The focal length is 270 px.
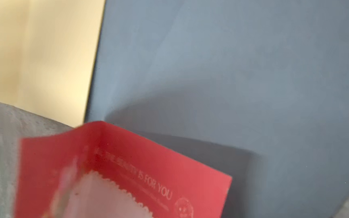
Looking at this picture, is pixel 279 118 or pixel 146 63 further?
pixel 146 63

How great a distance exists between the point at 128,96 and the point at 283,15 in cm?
7.5

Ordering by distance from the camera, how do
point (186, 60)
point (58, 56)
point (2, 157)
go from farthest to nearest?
point (2, 157) → point (58, 56) → point (186, 60)

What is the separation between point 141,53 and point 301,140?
0.263 ft

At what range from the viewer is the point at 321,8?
8.9cm

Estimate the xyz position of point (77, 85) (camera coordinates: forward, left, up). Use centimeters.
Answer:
(16.5, 6.0, 1.3)

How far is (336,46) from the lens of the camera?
85 mm

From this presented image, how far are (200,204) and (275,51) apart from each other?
55 millimetres

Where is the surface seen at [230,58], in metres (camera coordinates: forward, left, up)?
(0.105, -0.020, 0.017)

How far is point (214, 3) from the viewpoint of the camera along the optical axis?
0.366ft

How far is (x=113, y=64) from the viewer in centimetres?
14.6

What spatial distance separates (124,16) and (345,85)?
0.345 ft

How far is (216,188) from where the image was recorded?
0.308 feet

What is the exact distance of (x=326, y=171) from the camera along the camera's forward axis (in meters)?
0.082

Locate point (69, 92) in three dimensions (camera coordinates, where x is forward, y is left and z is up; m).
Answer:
(0.168, 0.067, 0.009)

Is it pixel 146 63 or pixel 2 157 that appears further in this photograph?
pixel 2 157

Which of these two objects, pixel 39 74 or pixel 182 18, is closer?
pixel 182 18

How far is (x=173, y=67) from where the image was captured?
4.71 inches

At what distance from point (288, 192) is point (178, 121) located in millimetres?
49

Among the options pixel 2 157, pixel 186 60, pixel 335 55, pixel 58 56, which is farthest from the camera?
pixel 2 157

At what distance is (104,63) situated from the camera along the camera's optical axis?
0.496 ft

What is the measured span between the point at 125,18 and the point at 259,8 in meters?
0.071

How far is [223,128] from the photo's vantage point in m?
0.103
